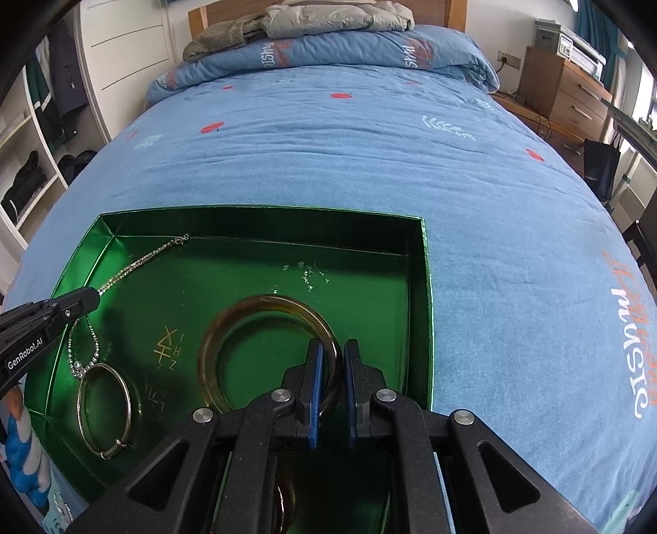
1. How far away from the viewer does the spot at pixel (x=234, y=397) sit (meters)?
Approx. 0.115 meters
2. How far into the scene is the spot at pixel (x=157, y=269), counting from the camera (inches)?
Approx. 6.5 inches
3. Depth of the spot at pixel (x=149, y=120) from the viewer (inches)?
Approx. 19.3 inches
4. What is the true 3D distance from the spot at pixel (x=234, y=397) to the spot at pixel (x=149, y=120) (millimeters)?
Approx. 826 millimeters
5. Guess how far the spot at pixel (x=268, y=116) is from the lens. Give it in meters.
Approx. 0.339 meters
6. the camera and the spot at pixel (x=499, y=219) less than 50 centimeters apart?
Yes
